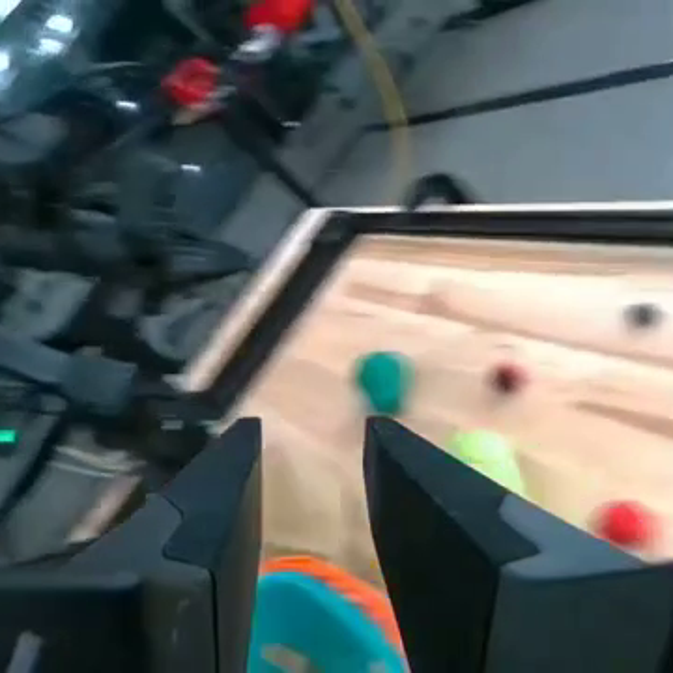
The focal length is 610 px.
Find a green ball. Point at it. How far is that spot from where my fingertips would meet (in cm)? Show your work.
Where the fingertips would meet: pixel (320, 441), depth ≈ 10.9 cm
Green ball: pixel (386, 367), depth ≈ 52.9 cm
Ahead = object depth - fingertip depth = 52.9 - 10.9 = 42.0 cm
Right of the fingertips ≈ 9.8 cm
Down from the fingertips ≈ 0.7 cm
Straight-line distance = sqrt(ahead^2 + right^2 + down^2) = sqrt(42.0^2 + 9.8^2 + 0.7^2) = 43.1 cm
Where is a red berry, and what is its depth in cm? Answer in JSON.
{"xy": [627, 520], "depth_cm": 33.1}
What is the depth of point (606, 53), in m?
2.21
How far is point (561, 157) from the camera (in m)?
2.04
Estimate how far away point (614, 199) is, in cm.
176.3
